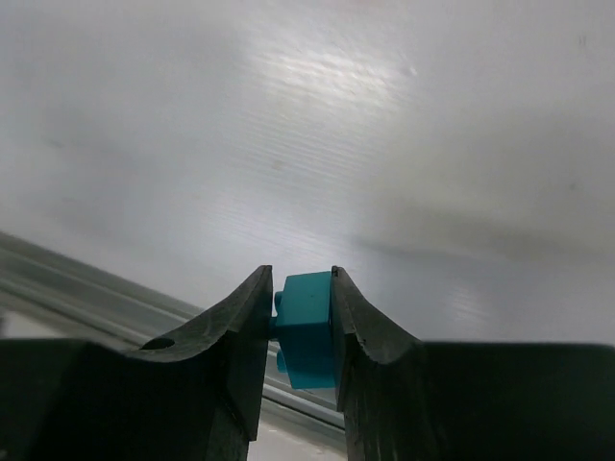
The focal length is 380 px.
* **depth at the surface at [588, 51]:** 6.2 inches
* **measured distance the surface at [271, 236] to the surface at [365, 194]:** 2.4 inches
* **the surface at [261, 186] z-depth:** 8.5 inches
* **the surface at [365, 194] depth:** 7.9 inches
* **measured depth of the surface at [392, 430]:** 1.7 inches
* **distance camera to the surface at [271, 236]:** 8.8 inches
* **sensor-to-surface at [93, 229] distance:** 10.3 inches
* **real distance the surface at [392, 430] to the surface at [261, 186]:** 7.3 inches
